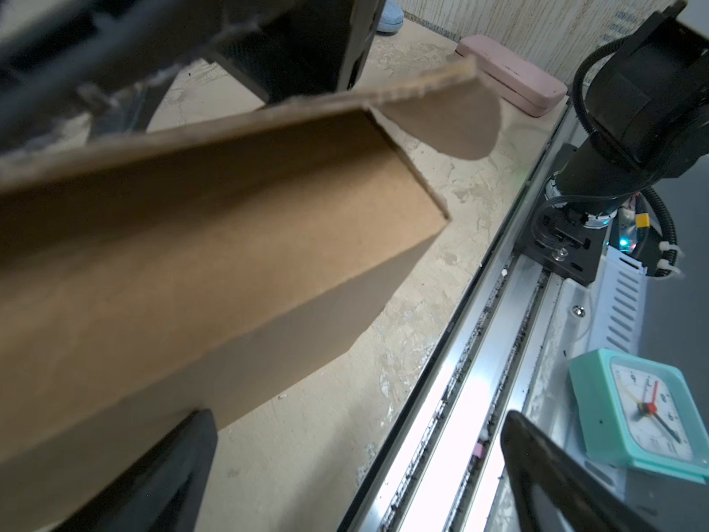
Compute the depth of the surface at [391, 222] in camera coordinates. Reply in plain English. In this image, the depth of the surface at [391, 222] is roughly 8 centimetres.
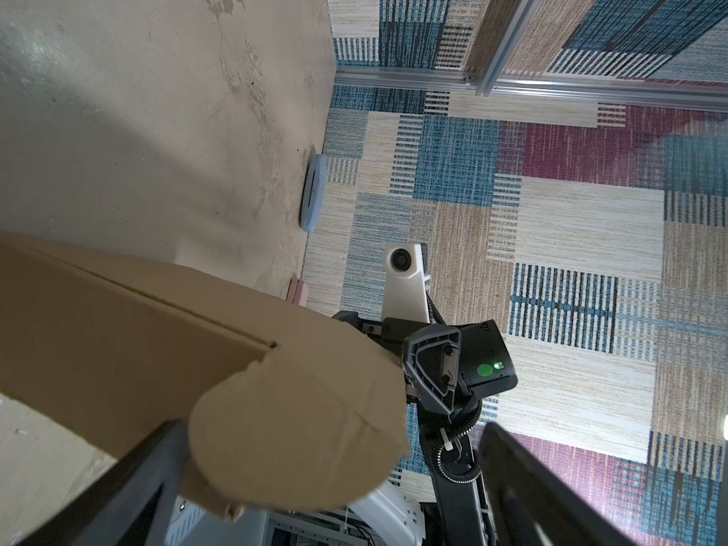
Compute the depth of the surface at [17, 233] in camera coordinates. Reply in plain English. In this image, the depth of the surface at [17, 233] is roughly 14 centimetres.
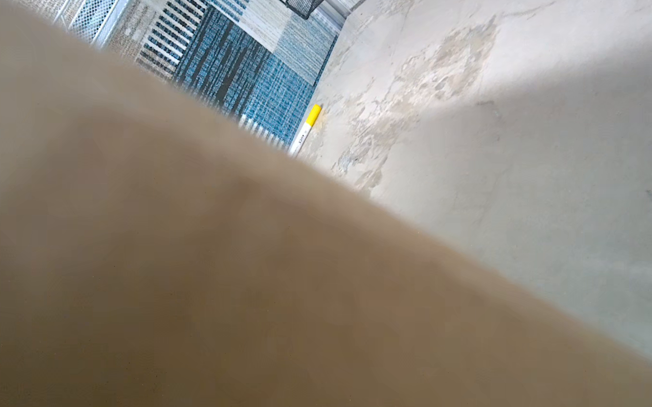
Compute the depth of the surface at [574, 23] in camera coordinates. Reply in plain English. In this image, the depth of the surface at [574, 23] is roughly 24 centimetres.
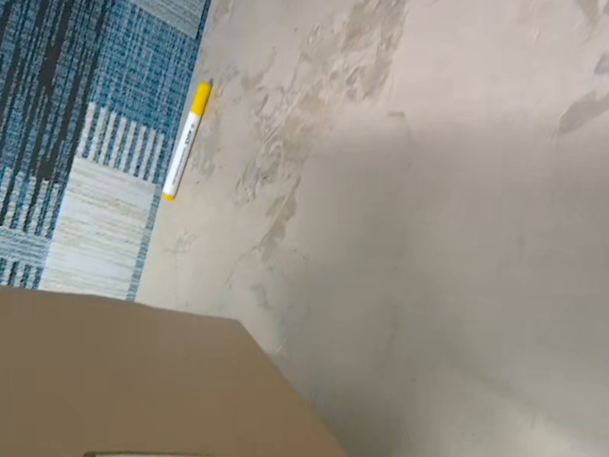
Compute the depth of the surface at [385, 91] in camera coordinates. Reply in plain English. In this image, the depth of the surface at [385, 91] is roughly 36 centimetres.
